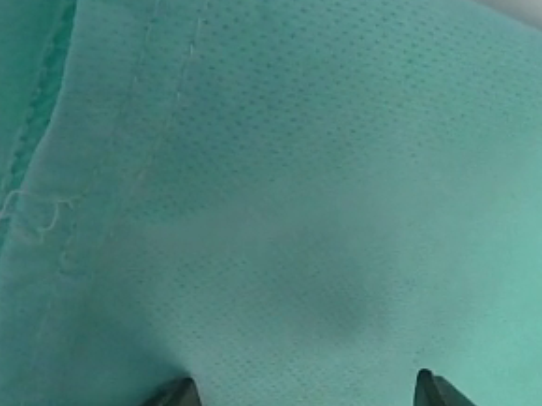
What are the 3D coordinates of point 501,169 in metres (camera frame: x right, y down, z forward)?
(0.046, -0.007, 0.147)

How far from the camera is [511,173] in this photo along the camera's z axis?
14.8cm

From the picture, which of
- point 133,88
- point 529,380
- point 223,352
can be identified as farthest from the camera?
point 529,380

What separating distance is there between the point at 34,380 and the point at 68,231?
0.096 feet

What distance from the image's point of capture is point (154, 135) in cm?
12.1

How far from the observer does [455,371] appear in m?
0.168

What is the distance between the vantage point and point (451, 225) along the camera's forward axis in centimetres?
15.0

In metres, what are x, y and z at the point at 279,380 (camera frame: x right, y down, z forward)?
(0.002, 0.037, 0.150)

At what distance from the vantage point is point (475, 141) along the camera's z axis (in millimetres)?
142

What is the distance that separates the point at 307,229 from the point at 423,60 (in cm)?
3.6

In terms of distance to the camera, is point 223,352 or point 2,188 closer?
point 2,188

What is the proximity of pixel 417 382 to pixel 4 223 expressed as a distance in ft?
0.293

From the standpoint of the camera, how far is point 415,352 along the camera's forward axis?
6.33 inches

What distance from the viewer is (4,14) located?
0.110 m

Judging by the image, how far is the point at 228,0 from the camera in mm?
117

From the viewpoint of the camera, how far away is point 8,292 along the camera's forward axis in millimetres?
123

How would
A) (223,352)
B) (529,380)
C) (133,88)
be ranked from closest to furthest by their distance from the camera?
(133,88) → (223,352) → (529,380)

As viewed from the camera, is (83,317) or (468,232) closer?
(83,317)

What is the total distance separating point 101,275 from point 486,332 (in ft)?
0.295

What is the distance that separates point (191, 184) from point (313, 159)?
0.073 feet

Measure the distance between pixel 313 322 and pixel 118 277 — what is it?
0.136ft

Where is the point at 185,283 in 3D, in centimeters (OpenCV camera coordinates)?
(-1.5, 1.5, 13.4)
